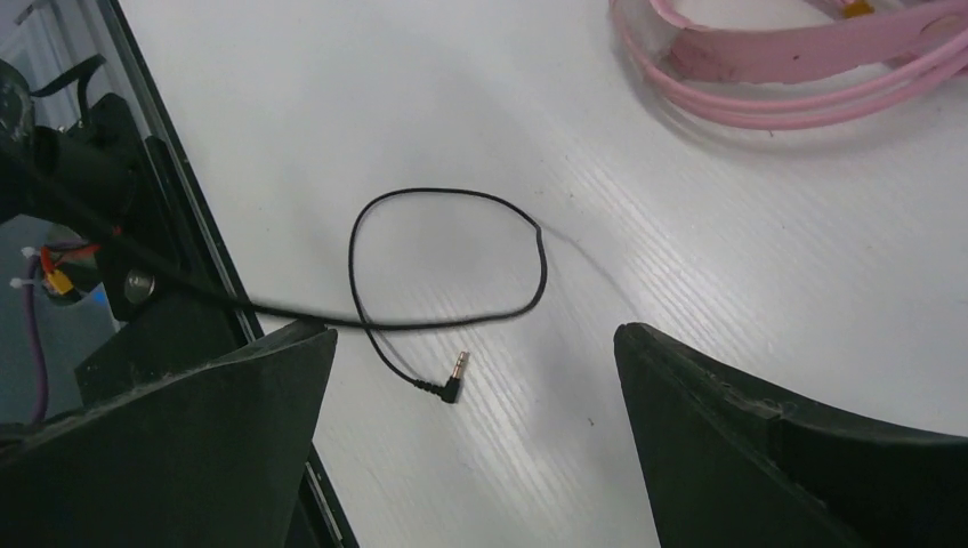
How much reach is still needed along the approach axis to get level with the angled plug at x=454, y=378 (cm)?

about 4.5 cm

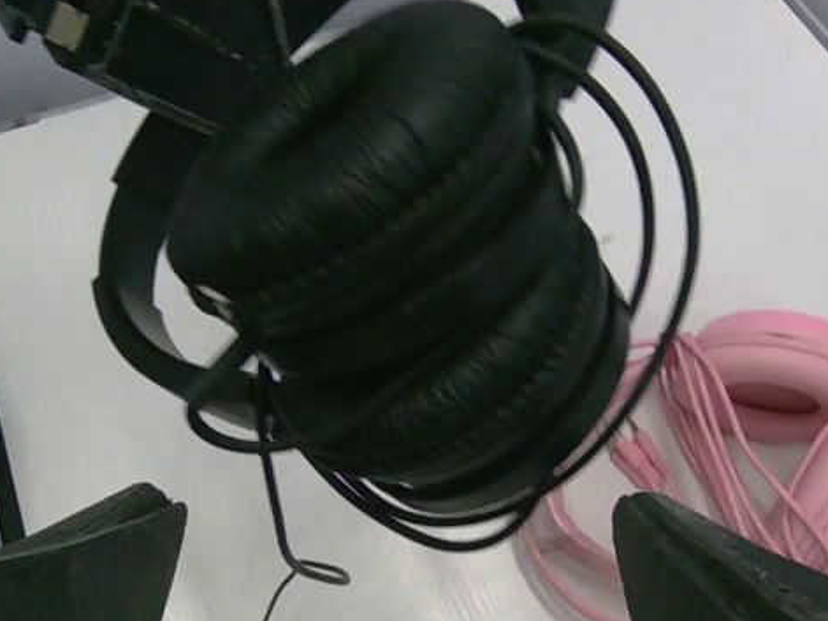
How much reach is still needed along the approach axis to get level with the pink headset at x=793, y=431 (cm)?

about 20.1 cm

